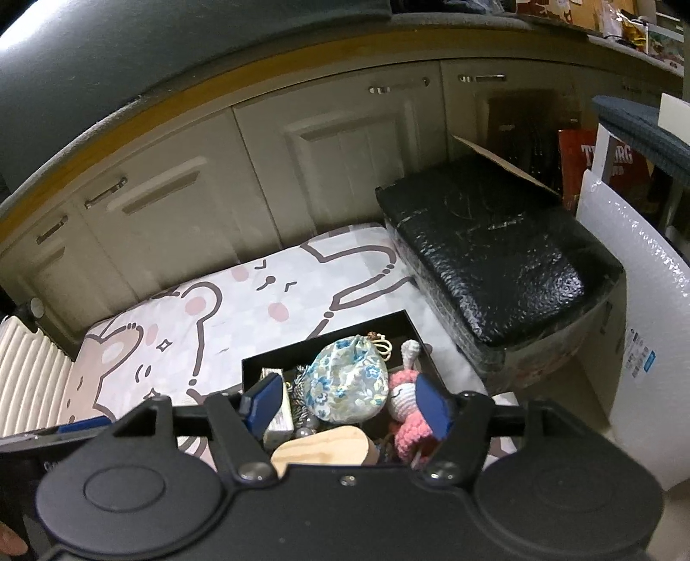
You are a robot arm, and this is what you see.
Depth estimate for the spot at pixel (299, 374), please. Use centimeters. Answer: It's about 36.8 cm away.
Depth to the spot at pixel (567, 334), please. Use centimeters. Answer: Estimated at 34.5 cm.
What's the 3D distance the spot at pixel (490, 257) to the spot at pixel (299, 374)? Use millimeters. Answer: Around 276 mm.
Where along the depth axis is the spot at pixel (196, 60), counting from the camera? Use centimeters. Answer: Around 31.2 cm.
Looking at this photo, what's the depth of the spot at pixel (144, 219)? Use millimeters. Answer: Looks like 493 mm.
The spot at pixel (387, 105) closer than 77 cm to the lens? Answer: Yes
